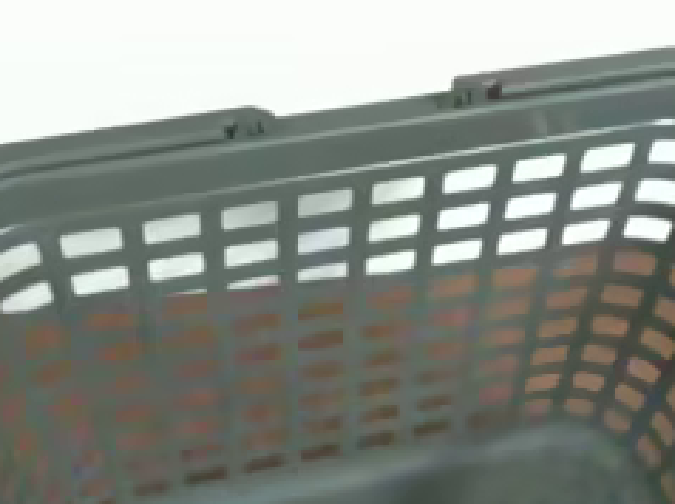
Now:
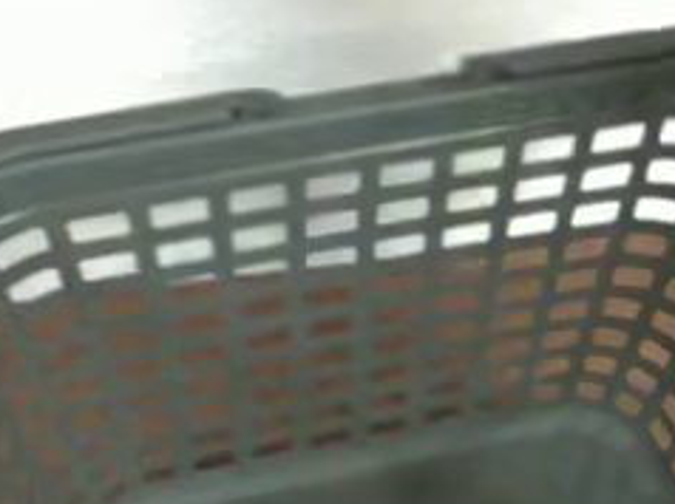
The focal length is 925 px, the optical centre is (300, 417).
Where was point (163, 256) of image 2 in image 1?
[155, 271]
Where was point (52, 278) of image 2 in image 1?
[44, 292]
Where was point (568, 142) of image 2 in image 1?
[559, 162]
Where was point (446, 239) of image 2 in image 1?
[437, 256]
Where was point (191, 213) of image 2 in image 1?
[184, 230]
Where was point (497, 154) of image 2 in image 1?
[489, 173]
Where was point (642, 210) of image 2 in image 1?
[631, 229]
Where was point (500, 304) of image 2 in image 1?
[490, 321]
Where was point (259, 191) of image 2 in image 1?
[252, 208]
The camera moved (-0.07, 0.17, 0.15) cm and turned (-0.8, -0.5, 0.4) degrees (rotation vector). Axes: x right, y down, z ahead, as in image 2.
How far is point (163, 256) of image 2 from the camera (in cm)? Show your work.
Match in image 1: (155, 271)
Lens distortion: small
With the camera's turn undone = (155, 271) rotated by (0.8, 0.5, -0.4) degrees = (162, 259)
Parallax in y = 259 - 256 = 3 px, too small to triangulate
Estimated depth: about 43.5 cm
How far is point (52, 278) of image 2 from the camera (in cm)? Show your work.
Match in image 1: (44, 292)
Lens distortion: small
With the camera's turn undone = (44, 292) rotated by (0.8, 0.5, -0.4) degrees = (51, 281)
Parallax in y = 281 - 278 = 3 px, too small to triangulate
Estimated depth: about 43.6 cm
